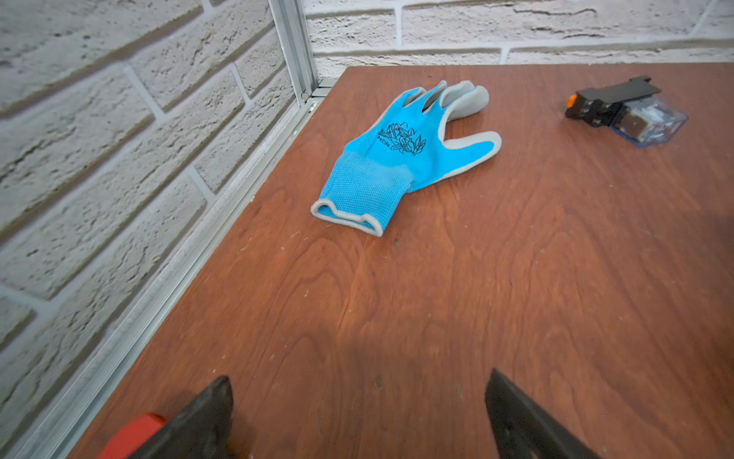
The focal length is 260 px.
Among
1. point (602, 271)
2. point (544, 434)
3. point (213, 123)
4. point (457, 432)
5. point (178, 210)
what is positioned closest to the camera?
point (544, 434)

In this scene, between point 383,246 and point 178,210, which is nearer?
point 383,246

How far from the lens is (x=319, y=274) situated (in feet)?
0.610

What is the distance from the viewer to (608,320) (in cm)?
14.3

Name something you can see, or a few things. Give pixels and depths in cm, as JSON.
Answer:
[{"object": "blue glove", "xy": [400, 159], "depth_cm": 23.5}]

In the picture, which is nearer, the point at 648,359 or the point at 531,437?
the point at 531,437

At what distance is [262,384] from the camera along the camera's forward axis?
147 millimetres

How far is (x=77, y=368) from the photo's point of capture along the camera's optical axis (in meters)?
0.204

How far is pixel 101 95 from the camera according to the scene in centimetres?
19.2

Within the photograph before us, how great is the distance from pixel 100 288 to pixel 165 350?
101 mm

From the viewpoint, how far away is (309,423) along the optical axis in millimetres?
133

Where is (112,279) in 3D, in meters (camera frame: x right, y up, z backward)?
(-0.212, -0.034, -0.219)

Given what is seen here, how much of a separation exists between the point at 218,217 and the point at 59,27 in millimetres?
163

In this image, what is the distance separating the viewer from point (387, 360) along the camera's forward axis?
146mm

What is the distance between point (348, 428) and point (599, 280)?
0.166 meters

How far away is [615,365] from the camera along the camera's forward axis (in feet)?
0.427

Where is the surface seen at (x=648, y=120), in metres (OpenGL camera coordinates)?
(0.231, 0.087, -0.207)

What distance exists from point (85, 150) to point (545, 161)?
1.177 ft
